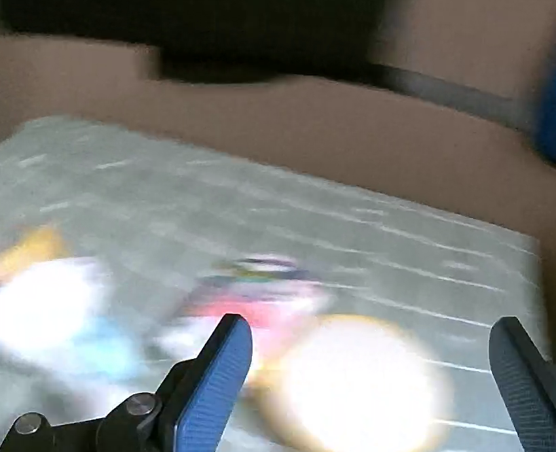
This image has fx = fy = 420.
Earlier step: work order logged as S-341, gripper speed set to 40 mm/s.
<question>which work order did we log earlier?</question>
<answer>The work order logged was S-341.</answer>
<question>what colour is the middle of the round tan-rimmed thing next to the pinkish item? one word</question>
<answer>White</answer>
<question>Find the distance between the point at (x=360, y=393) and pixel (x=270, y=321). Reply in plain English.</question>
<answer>The direct distance between the point at (x=360, y=393) and pixel (x=270, y=321) works out to 2.9 inches.</answer>
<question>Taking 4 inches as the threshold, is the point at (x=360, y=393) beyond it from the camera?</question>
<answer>Yes</answer>
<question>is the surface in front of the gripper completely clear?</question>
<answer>No, items on it.</answer>
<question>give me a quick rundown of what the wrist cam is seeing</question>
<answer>A blurry view over a grey-green surface with pale streaks and several items near the front. There's a white round thing with a tan rim, a pinkish colourful item next to it, and a white, yellow and blue cluster on the left. Dark gripper parts show along the bottom, with a brown area and a black shape behind the surface.</answer>
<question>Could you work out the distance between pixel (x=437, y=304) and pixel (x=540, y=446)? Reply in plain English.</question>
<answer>Going straight from pixel (x=437, y=304) to pixel (x=540, y=446) covers 10.3 inches.</answer>
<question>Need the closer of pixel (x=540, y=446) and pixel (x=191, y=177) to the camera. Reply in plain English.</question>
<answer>Between pixel (x=540, y=446) and pixel (x=191, y=177), the one more in the foreground is pixel (x=540, y=446).</answer>
